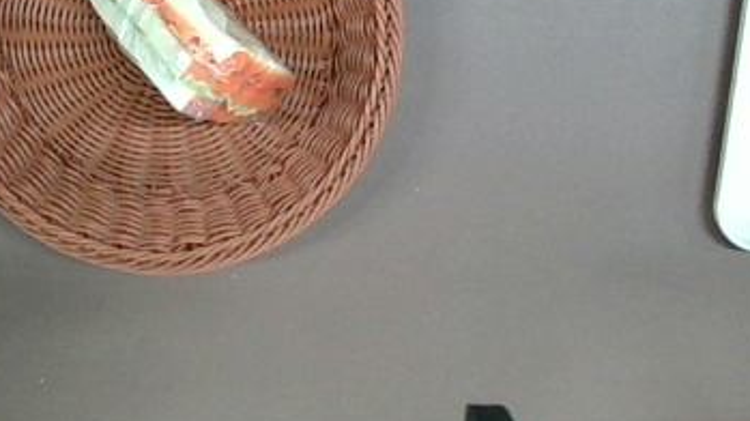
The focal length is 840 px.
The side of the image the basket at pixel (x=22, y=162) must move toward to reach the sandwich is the right.
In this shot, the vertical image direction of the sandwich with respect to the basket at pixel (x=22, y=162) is up.
